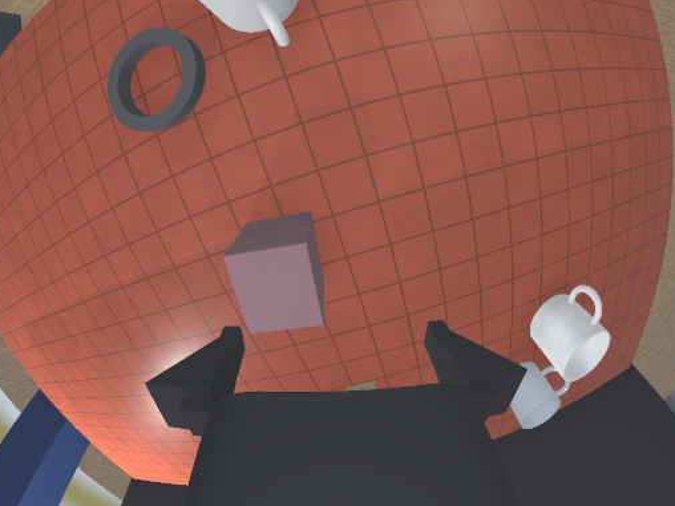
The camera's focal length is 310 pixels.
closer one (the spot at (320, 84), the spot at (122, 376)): spot at (320, 84)
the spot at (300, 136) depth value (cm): 27
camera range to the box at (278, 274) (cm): 23
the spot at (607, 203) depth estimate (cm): 31
